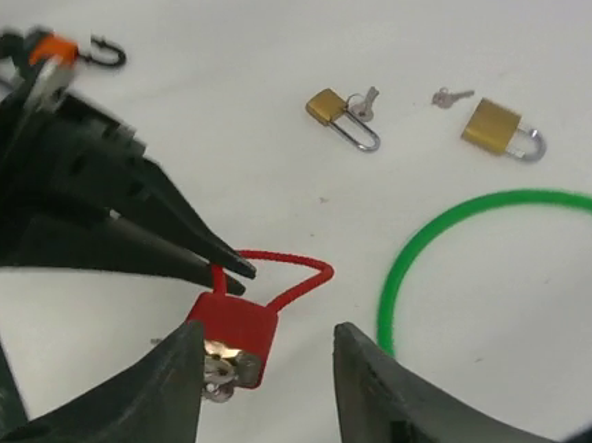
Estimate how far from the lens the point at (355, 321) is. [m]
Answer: 0.392
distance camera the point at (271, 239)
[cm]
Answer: 42.0
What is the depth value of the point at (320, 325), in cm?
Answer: 38.7
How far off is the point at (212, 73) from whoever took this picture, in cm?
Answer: 50.2
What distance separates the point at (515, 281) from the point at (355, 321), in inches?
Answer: 5.4
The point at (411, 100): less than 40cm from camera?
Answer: no
